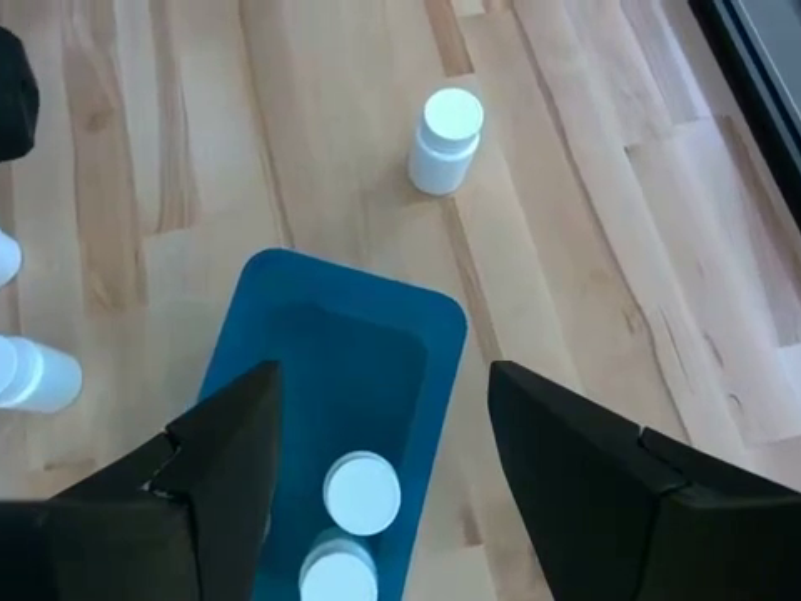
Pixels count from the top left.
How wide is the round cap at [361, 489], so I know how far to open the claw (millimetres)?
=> 36
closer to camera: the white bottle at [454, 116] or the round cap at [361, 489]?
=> round cap
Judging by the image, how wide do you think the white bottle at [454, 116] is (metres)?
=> 0.039
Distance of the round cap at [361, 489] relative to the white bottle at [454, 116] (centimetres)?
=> 21.8
